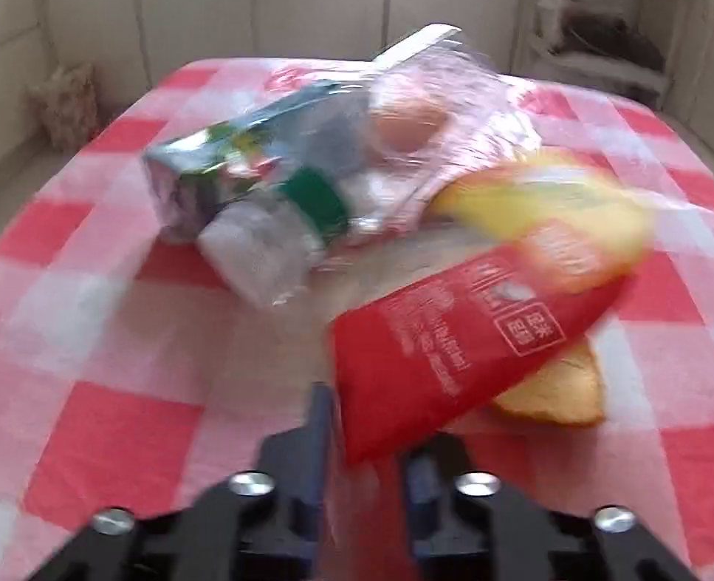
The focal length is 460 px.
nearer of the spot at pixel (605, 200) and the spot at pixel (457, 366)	spot at pixel (457, 366)
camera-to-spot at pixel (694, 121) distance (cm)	81.0
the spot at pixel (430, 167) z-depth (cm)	17.8
